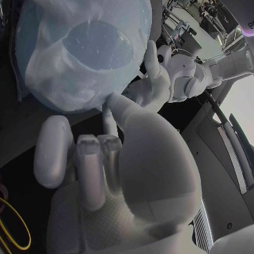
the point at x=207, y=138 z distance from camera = 141.4 centimeters
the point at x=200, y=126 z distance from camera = 178.5 centimeters
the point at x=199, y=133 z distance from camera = 172.1 centimeters
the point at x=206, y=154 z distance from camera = 127.8 centimeters
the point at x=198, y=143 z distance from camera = 160.6 centimeters
